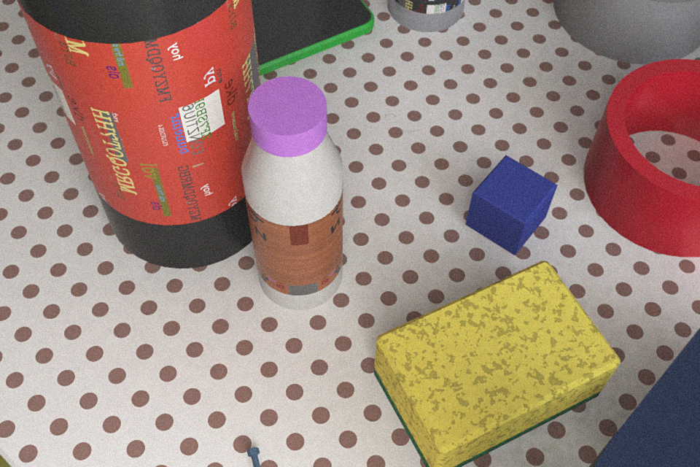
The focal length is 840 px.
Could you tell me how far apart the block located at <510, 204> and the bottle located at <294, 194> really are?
12.6 centimetres.
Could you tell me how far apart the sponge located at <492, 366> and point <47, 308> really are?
21.8 centimetres.
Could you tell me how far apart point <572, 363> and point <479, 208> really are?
9.8 centimetres.
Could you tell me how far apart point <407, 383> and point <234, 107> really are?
13.7 centimetres.
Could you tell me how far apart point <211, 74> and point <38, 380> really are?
17.3 centimetres.
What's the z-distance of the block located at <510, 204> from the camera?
41.1 centimetres.
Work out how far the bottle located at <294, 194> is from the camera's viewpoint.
33.5 centimetres.
